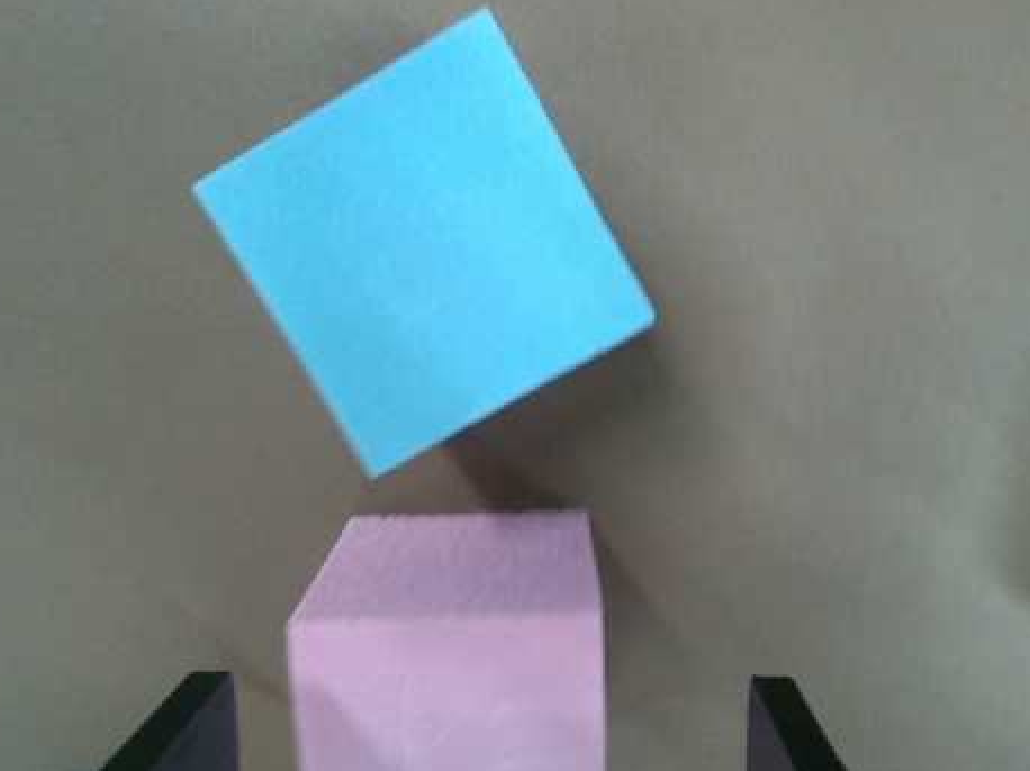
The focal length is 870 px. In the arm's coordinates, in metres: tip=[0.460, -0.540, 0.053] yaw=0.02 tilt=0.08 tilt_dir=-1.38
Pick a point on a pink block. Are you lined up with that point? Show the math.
Pink block: pixel (446, 635)
Going straight down, the gripper lands at: (492, 719)
Offset right in the image ≈ -0.008 m
Offset up in the image ≈ 0.018 m
Image right, in the arm's axes = (cos(yaw), sin(yaw)) = (cos(0.02), sin(0.02)) = (1.000, 0.020)
Image up, in the arm's axes = (-sin(yaw), cos(yaw)) = (-0.020, 1.000)
Move = offset right × image right + offset up × image up = -0.008 × (1.000, 0.020) + 0.018 × (-0.020, 1.000) = (-0.008, 0.018) m
New position = tip + move = (0.460, -0.540) + (-0.008, 0.018) = (0.452, -0.522) m
Length of the move = √((-0.008)² + 0.018²) = 0.01970 m
Lined up (within 0.02 m)? 0.01970 < 0.02, so yes
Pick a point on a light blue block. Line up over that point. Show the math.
Light blue block: pixel (417, 230)
Going straight down, the gripper lands at: (492, 719)
Offset right in the image ≈ -0.009 m
Offset up in the image ≈ 0.092 m
Image right, in the arm's axes = (cos(yaw), sin(yaw)) = (cos(0.02), sin(0.02)) = (1.000, 0.020)
Image up, in the arm's axes = (-sin(yaw), cos(yaw)) = (-0.020, 1.000)
Move = offset right × image right + offset up × image up = -0.009 × (1.000, 0.020) + 0.092 × (-0.020, 1.000) = (-0.011, 0.092) m
New position = tip + move = (0.460, -0.540) + (-0.011, 0.092) = (0.449, -0.448) m
Length of the move = √((-0.011)² + 0.092²) = 0.093 m
Already lined up (within 0.02 m)? 0.093 ≥ 0.02, so no
